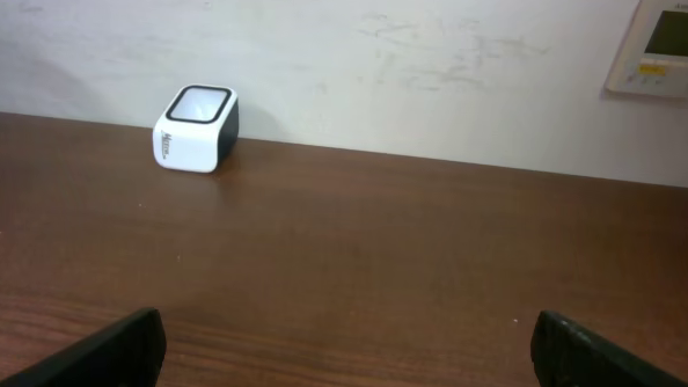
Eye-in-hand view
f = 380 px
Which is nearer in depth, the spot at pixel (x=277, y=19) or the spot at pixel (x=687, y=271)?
The spot at pixel (x=687, y=271)
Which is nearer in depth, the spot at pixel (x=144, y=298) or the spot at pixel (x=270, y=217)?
The spot at pixel (x=144, y=298)
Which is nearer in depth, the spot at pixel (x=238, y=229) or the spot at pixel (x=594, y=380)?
The spot at pixel (x=594, y=380)
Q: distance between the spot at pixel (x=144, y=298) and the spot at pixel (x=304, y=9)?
42.8 cm
